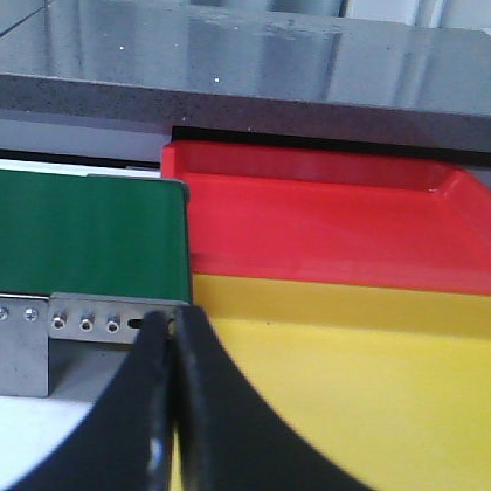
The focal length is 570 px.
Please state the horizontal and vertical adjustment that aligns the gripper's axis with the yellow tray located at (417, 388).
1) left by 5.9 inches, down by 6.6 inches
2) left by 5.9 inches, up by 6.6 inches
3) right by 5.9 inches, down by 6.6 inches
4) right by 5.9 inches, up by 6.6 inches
3) right by 5.9 inches, down by 6.6 inches
